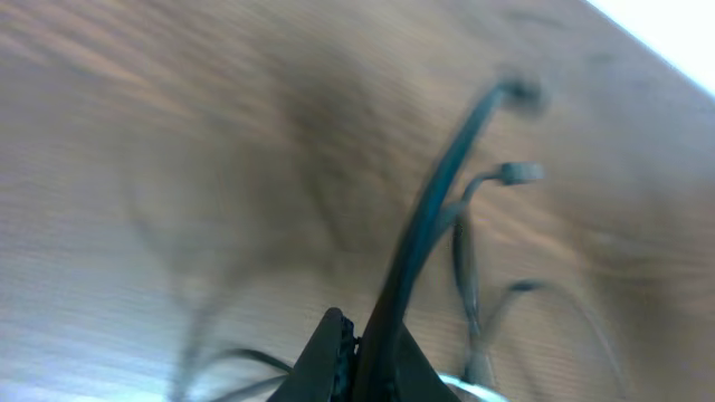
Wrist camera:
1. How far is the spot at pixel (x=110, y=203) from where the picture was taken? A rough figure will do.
Its depth is about 8 in.
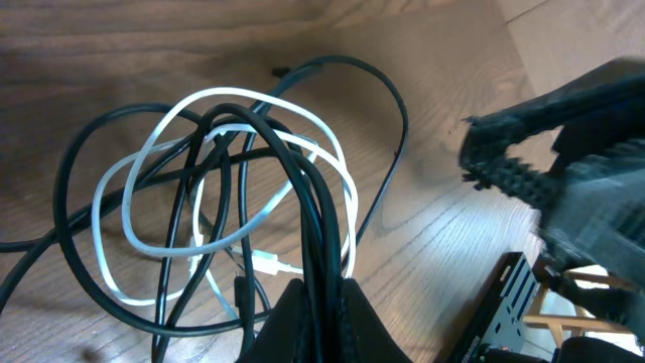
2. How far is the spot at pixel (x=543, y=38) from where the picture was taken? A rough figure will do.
Its depth is about 26 in.
